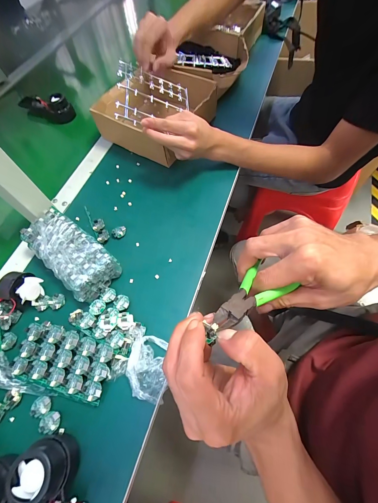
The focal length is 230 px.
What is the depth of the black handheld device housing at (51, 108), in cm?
61.4
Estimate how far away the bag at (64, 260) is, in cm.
39.3
